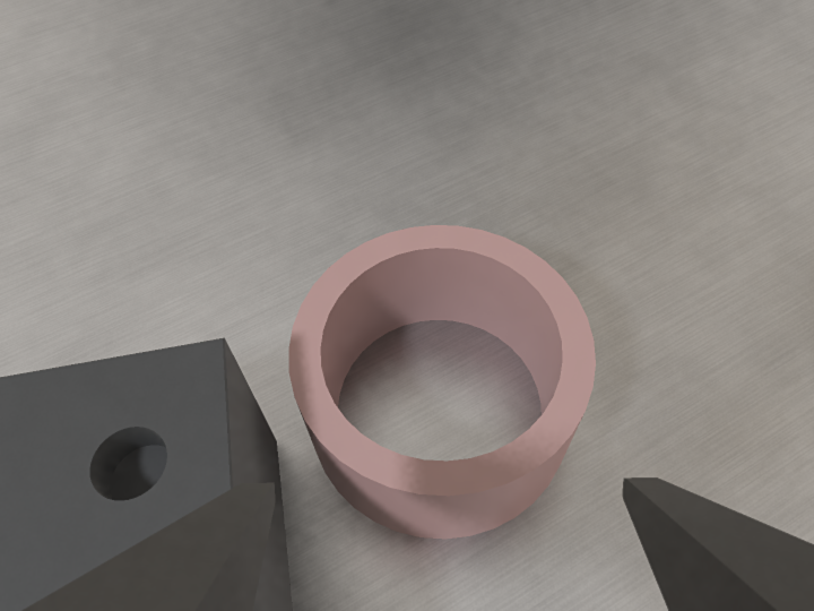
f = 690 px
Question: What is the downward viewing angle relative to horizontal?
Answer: Around 58 deg

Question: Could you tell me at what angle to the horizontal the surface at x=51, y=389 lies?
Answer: Around 0 deg

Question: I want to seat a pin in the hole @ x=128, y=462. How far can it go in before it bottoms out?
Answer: Around 1.3 cm

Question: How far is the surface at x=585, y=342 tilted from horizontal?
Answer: Around 0 deg

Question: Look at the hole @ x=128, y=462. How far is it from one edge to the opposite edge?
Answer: Around 1.9 cm

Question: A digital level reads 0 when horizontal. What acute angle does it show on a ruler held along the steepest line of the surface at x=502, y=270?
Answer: Around 89 deg

